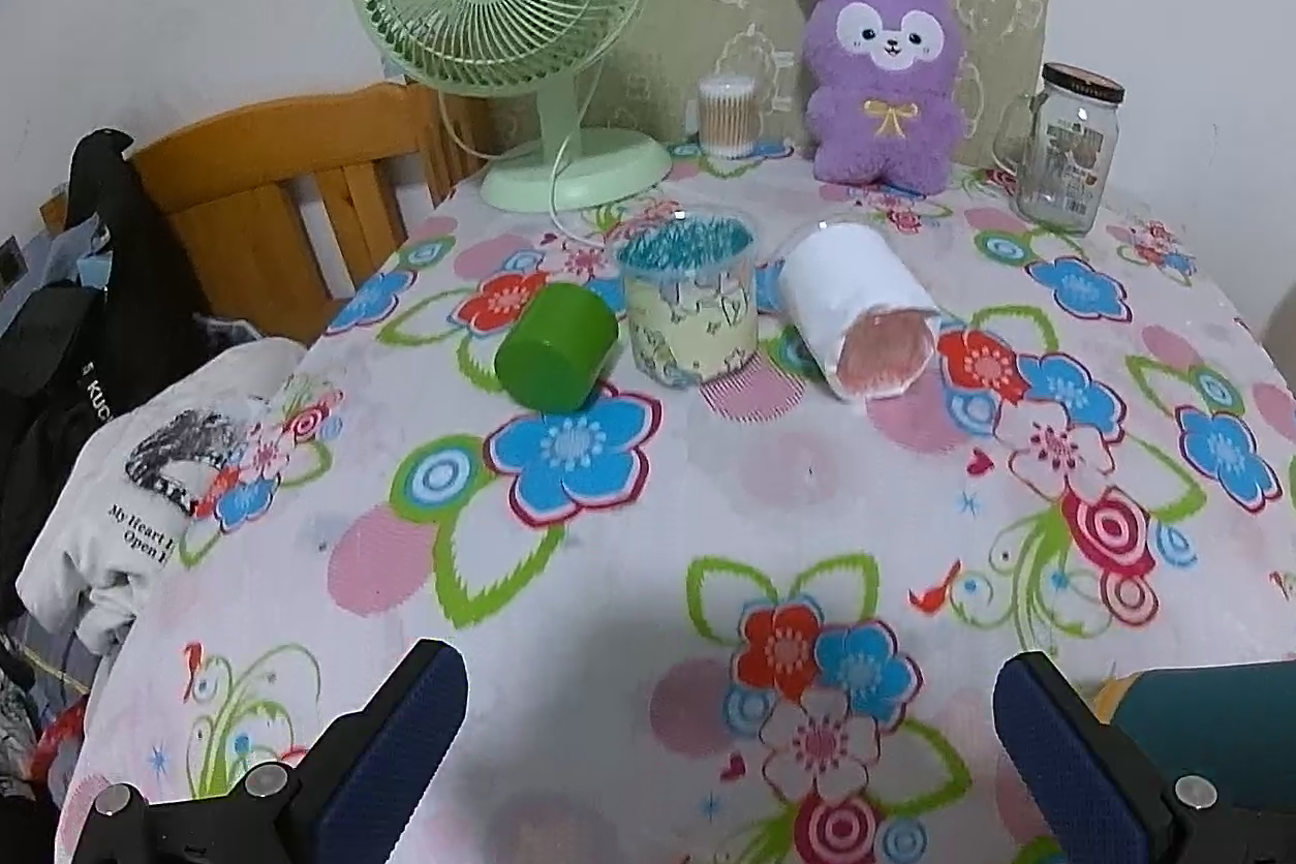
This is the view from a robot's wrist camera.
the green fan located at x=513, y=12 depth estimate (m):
0.327
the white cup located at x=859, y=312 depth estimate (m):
0.275
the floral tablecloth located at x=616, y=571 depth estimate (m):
0.251
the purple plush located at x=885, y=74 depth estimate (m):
0.439
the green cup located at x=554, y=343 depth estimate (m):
0.283
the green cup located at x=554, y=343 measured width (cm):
4.7
